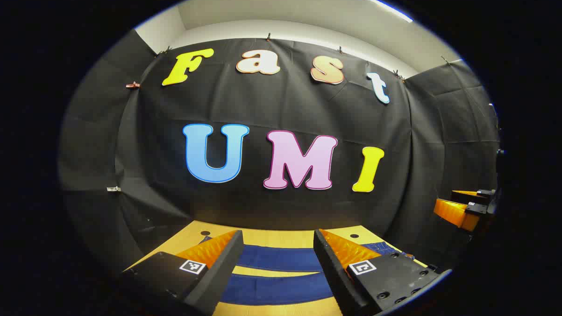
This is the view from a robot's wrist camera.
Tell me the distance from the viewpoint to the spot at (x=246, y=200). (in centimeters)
68.9cm
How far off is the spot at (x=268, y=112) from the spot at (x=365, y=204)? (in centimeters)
76.7cm
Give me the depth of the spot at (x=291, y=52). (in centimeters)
65.5cm
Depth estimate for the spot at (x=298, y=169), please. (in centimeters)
67.7cm
